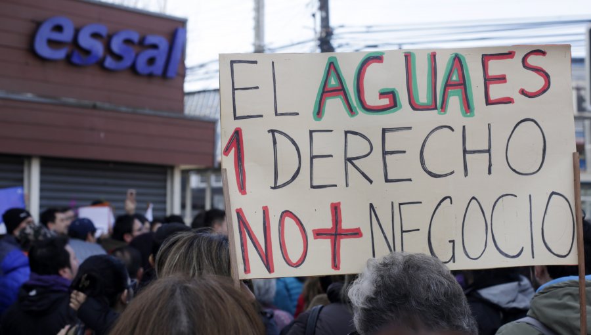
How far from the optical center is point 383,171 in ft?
8.39

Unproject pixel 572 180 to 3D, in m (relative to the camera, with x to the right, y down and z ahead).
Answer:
(1.14, 0.05, 2.57)

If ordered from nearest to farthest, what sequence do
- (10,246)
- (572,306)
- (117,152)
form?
(572,306) < (10,246) < (117,152)

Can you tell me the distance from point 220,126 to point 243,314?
1.02 m

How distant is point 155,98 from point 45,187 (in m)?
2.48

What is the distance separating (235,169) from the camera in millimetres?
2465

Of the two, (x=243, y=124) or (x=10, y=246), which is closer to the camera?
(x=243, y=124)

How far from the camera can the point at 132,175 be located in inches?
424

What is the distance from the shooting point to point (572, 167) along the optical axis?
2584 mm

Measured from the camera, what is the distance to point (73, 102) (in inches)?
387

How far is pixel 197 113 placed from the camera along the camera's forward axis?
1884 centimetres

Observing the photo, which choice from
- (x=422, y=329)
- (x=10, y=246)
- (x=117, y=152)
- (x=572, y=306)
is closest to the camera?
(x=422, y=329)

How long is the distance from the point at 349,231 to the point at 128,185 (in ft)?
28.7

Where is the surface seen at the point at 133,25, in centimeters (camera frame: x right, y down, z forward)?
(-282, -247, 1088)

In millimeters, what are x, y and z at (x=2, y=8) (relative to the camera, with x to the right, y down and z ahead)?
(-4385, -2372, 9359)

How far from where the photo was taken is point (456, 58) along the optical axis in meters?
2.67

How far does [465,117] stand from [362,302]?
3.59 ft

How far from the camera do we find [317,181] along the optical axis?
8.27ft

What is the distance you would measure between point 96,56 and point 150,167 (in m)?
2.09

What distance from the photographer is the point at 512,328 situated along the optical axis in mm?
2488

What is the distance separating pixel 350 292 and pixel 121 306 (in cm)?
196

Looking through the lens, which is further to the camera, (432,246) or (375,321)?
(432,246)

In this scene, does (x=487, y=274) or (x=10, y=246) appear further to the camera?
(x=10, y=246)
